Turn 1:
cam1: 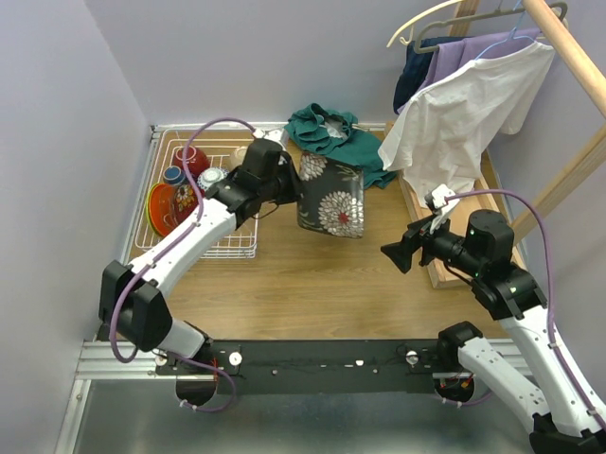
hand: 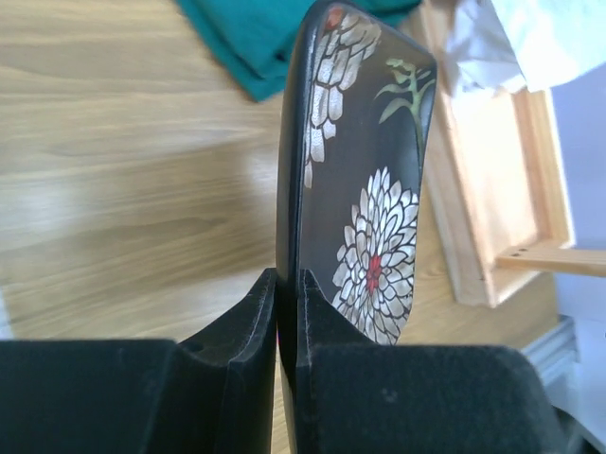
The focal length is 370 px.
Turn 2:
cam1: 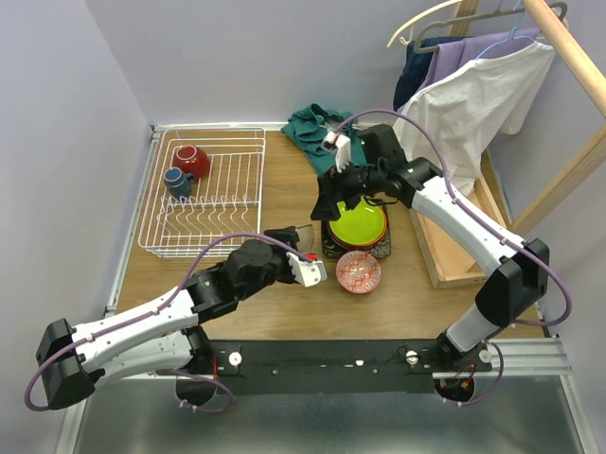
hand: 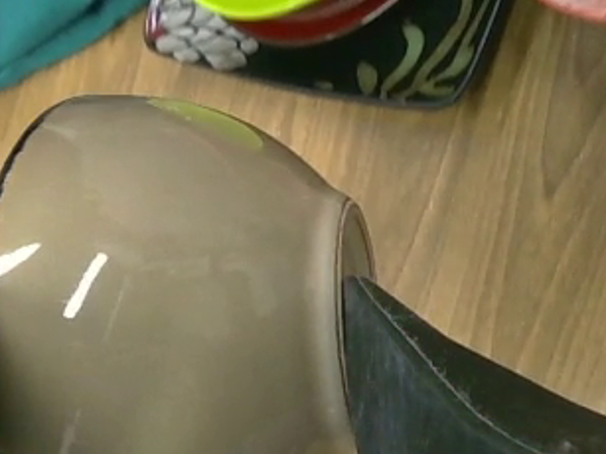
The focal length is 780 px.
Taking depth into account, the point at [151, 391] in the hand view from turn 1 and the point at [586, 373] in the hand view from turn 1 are 89.0 cm apart.
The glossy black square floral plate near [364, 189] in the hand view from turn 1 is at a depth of 20.2 cm.
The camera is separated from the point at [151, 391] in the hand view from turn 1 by 3.1 cm.
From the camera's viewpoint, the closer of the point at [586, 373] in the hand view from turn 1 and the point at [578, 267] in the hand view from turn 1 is the point at [578, 267] in the hand view from turn 1.
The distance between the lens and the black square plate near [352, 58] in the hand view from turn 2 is 33.6 cm.
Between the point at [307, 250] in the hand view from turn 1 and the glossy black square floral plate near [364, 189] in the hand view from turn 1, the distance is 5.8 cm.
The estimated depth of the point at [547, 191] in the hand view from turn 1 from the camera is 58.3 cm.
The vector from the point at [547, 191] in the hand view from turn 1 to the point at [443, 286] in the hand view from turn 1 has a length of 25.0 cm.
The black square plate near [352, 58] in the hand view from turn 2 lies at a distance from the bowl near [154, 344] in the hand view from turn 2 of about 23.2 cm.
